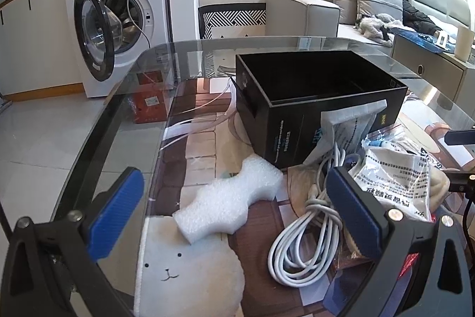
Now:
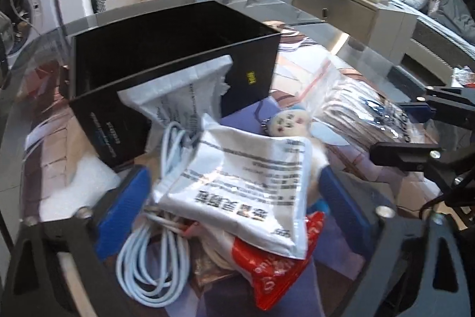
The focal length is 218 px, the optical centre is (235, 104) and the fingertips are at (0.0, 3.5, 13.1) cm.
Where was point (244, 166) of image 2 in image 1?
[394, 173]
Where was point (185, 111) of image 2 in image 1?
[345, 136]
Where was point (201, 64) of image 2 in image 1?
[371, 103]
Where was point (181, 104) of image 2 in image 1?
[346, 130]
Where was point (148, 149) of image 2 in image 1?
[306, 161]
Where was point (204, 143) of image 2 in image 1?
[368, 157]
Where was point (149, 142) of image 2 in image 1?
[309, 157]
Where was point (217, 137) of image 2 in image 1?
[376, 154]
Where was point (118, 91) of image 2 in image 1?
[322, 111]
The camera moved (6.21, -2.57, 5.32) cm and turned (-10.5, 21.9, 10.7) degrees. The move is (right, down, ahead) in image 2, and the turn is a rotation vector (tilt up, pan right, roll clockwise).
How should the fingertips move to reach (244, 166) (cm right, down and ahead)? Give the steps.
In image 1: (394, 173)
Lens distortion: too large to triangulate
Depth by eye ≈ 11.0 cm
Right of the camera = (x − centre x) × depth ÷ focal length = (244 − 235) × 11.0 ÷ 218 = 0.5 cm
Down from the camera = (y − centre y) × depth ÷ focal length = (166 − 104) × 11.0 ÷ 218 = 3.1 cm
Offset = (right, down, depth) − fingertips = (0.5, 3.1, 11.0) − (0.0, 3.5, 13.1) = (0.5, -0.4, -2.1) cm
Is that point where the fingertips would close? yes
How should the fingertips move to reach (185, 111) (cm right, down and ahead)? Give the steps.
In image 1: (345, 136)
Lens distortion: too large to triangulate
Depth by eye ≈ 14.3 cm
Right of the camera = (x − centre x) × depth ÷ focal length = (185 − 235) × 14.3 ÷ 218 = -3.3 cm
Down from the camera = (y − centre y) × depth ÷ focal length = (111 − 104) × 14.3 ÷ 218 = 0.5 cm
Offset = (right, down, depth) − fingertips = (-3.3, 0.5, 14.3) − (0.0, 3.5, 13.1) = (-3.3, -3.0, 1.2) cm
Is that point where the fingertips would close? no
